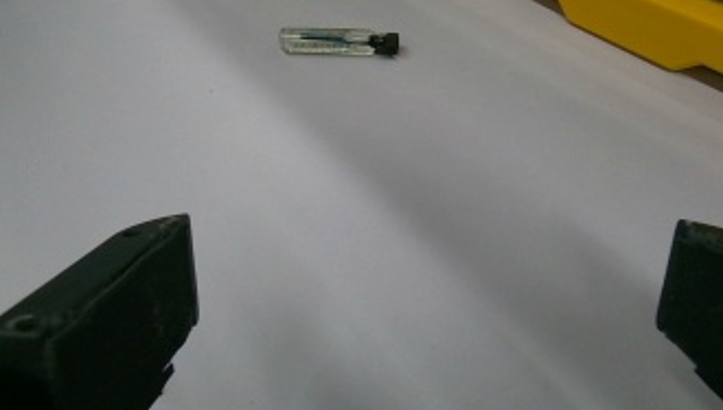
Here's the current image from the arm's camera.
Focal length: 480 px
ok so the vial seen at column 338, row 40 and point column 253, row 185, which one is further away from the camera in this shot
The vial seen at column 338, row 40
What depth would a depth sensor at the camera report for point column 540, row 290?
135 mm
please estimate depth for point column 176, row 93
205 mm
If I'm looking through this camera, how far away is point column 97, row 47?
232 mm
